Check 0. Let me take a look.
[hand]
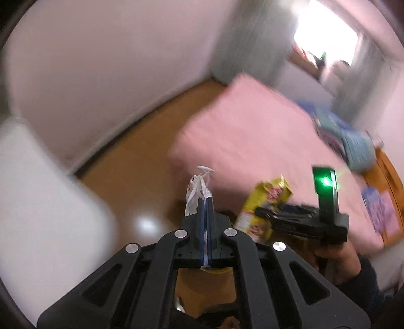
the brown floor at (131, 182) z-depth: 86 centimeters.
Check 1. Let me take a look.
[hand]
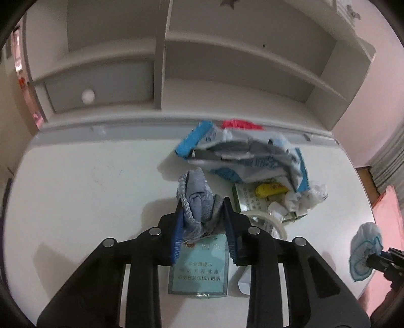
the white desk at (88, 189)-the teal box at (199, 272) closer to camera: The teal box.
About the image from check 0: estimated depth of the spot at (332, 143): 139 centimeters.
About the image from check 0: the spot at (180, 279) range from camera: 57 centimeters.
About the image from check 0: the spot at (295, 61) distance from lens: 167 centimeters.
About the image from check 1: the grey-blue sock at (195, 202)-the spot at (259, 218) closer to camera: The grey-blue sock at (195, 202).
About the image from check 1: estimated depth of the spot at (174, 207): 16 centimeters.
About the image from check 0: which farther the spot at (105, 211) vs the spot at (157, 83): The spot at (157, 83).
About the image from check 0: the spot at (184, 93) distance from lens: 173 centimeters.
